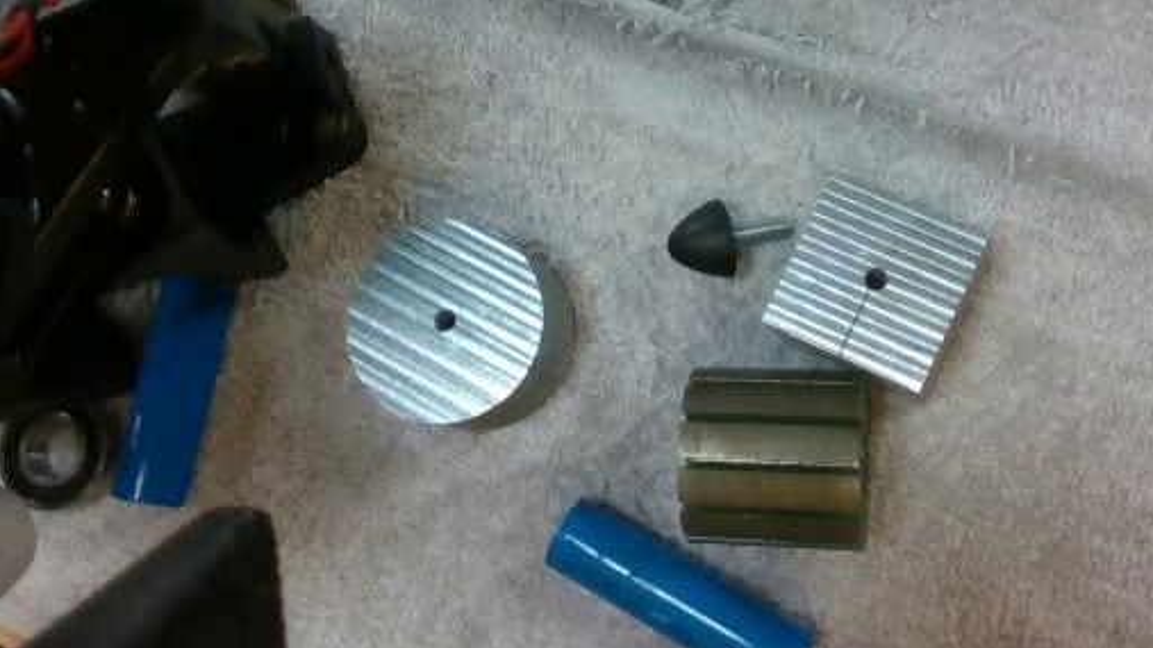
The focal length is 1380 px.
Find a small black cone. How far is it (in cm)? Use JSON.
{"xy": [706, 246], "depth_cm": 33.9}
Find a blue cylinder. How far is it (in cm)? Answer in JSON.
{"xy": [599, 549], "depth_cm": 32.2}
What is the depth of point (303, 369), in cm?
36.0
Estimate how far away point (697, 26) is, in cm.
35.9
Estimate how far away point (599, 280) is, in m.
0.350
